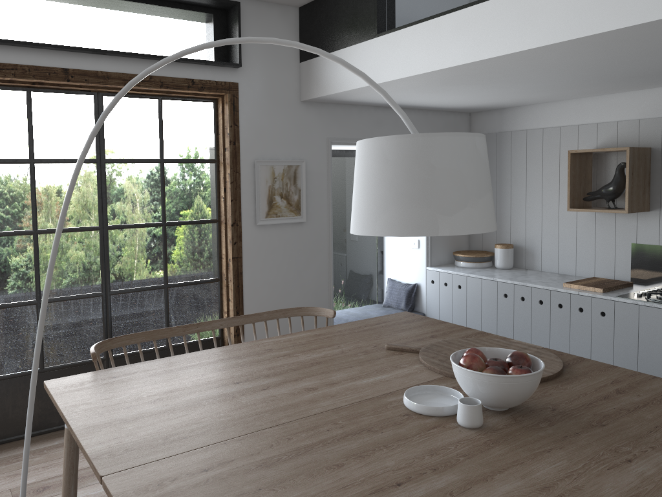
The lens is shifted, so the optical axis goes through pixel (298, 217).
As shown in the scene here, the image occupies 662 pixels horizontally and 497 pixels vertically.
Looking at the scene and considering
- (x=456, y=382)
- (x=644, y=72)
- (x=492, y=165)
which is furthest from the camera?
(x=492, y=165)

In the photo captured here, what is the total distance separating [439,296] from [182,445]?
3642 mm

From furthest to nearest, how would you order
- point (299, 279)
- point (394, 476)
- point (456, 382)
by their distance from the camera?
point (299, 279) > point (456, 382) > point (394, 476)

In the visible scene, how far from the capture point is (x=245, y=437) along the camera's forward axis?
1813 millimetres

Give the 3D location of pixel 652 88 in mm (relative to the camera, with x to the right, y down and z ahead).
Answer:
(2490, -910, 4016)

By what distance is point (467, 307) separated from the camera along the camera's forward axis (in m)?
4.77

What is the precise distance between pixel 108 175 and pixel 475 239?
3379mm

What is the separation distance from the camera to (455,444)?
1.74m

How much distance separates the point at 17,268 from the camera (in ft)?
11.3

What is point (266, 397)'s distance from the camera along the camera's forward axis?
2.14 m

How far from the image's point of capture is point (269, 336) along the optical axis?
14.1ft

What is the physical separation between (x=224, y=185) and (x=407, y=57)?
5.11 feet

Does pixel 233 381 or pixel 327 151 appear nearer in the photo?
pixel 233 381

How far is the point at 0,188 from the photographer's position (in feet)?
11.1

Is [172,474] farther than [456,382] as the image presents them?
No

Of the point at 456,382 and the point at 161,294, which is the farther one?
the point at 161,294

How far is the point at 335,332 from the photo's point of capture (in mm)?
3017

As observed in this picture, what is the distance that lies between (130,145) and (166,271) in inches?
35.1

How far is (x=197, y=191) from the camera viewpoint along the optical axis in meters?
4.07

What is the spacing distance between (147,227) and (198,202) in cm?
41

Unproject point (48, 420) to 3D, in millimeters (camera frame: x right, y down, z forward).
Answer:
(-1564, 1273, 3594)

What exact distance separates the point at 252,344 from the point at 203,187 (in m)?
1.58

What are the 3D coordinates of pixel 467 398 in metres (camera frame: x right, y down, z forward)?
(0.57, 0.60, 1.90)
